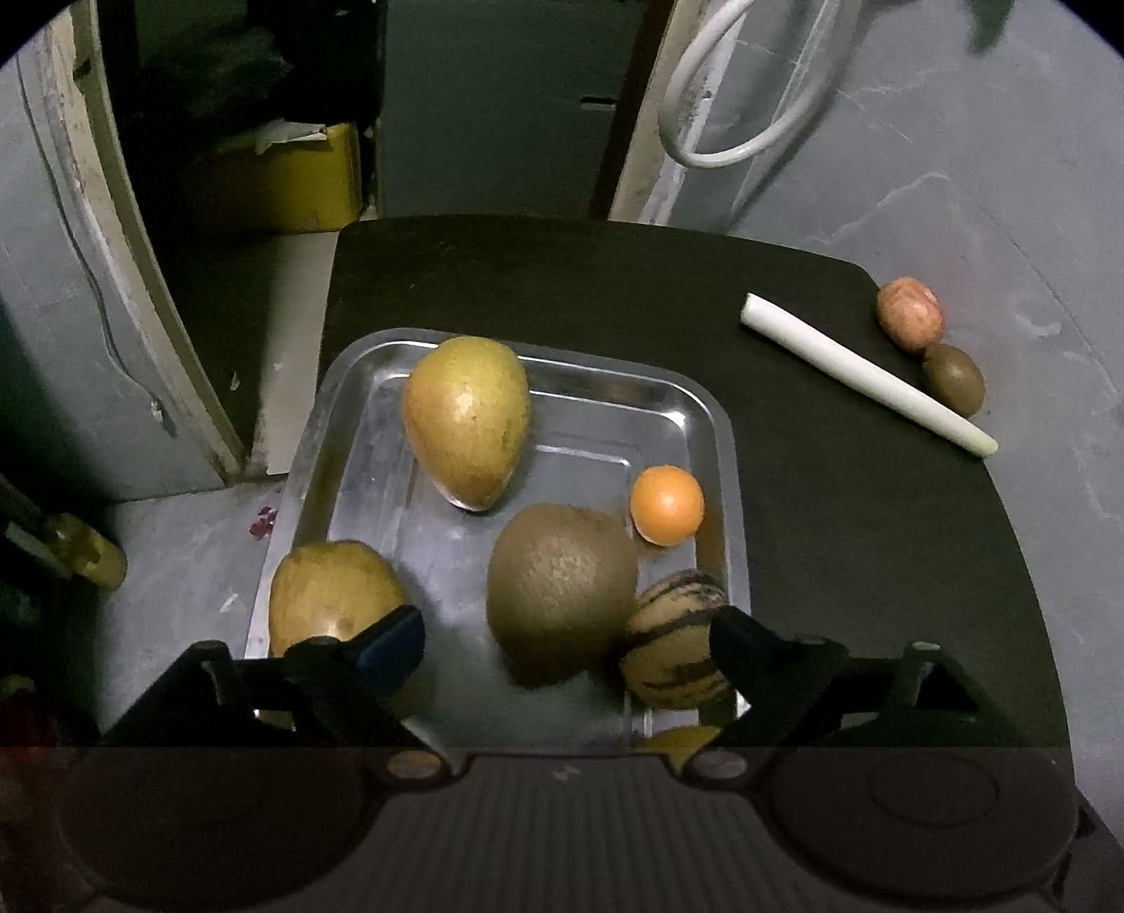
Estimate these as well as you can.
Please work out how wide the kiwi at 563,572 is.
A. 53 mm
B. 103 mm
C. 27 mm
A
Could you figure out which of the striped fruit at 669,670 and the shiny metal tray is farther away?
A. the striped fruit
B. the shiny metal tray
B
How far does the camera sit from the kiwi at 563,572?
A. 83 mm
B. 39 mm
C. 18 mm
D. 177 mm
D
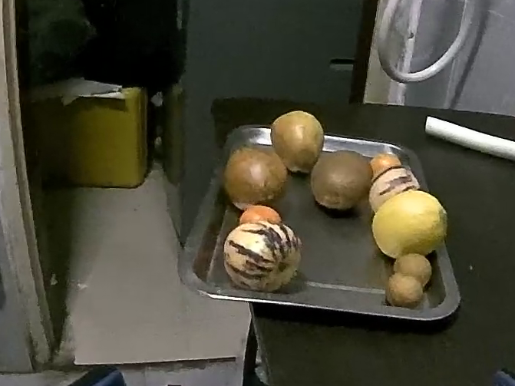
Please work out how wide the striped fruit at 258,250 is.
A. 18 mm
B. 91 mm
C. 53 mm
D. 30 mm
C
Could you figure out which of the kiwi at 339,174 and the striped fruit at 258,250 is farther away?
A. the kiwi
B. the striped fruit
A
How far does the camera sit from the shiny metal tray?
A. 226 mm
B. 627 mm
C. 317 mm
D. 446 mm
D
